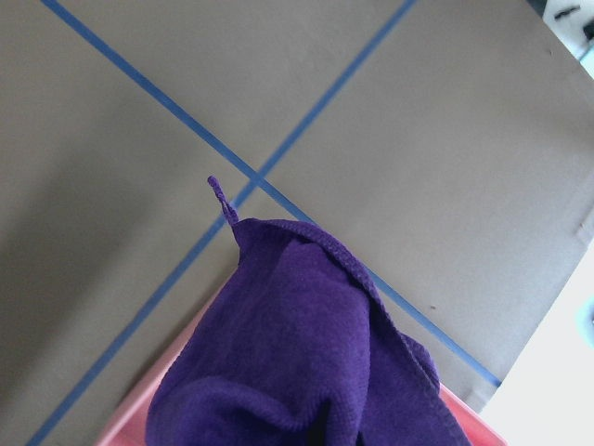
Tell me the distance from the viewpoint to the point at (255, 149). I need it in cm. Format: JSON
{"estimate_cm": 41.4}
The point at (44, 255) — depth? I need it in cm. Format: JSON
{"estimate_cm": 36.7}
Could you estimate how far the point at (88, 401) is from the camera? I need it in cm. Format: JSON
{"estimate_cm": 37.5}
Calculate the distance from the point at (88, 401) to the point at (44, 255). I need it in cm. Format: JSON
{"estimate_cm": 13.4}
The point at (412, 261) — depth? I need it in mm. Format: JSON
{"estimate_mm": 455}
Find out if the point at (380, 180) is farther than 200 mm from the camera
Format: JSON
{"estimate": true}
